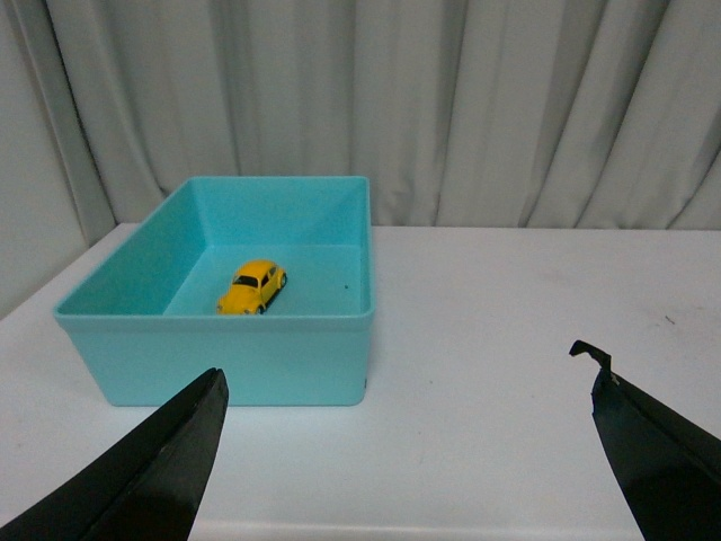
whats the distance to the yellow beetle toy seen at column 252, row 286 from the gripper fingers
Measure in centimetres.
My estimate: 41.7 cm.
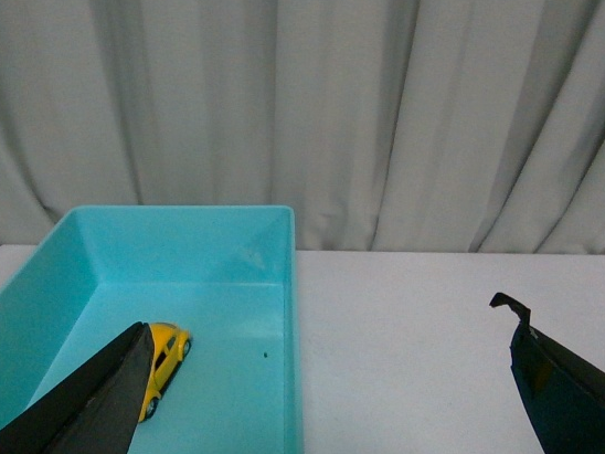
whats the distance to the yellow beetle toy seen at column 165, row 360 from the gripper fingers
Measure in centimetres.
My estimate: 29.4 cm.
